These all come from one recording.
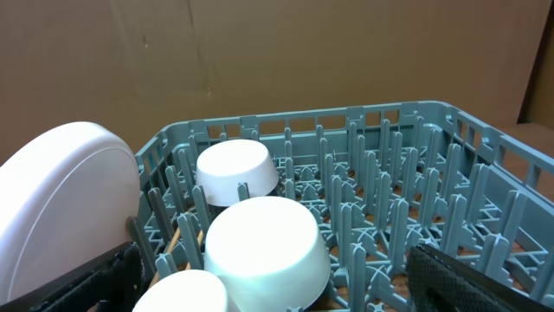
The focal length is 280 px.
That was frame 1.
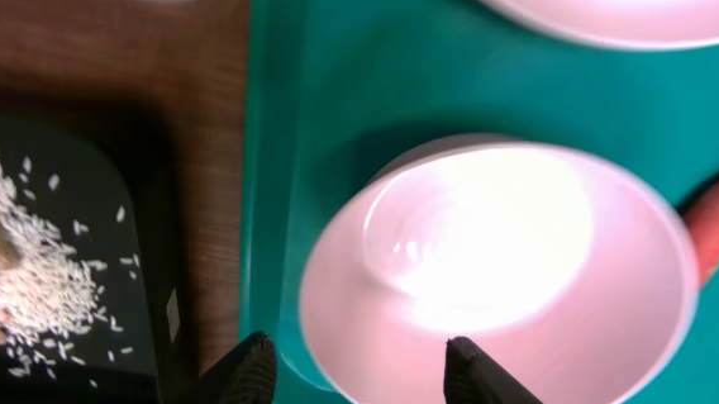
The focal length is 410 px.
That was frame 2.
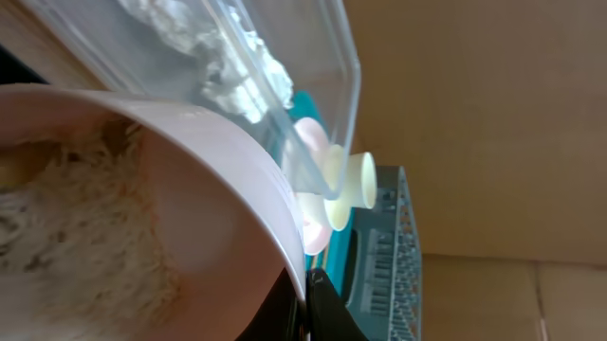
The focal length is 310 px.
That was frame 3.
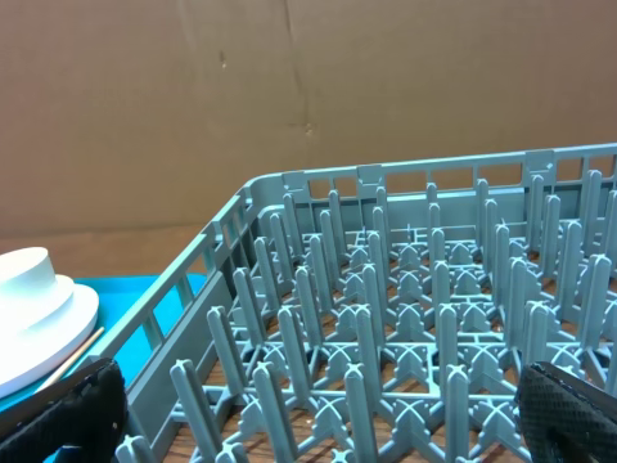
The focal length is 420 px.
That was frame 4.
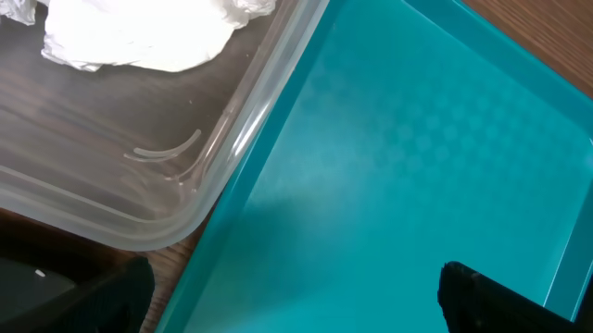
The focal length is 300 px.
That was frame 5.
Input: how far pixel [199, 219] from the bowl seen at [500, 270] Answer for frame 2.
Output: 126 mm
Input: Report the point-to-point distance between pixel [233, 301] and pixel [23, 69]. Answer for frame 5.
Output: 176 mm
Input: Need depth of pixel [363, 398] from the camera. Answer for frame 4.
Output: 229 mm
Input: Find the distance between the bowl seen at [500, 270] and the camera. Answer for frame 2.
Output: 156 mm
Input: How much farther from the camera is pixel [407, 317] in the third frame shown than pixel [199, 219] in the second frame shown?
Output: 633 mm
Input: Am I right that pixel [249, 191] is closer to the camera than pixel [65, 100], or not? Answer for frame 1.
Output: yes
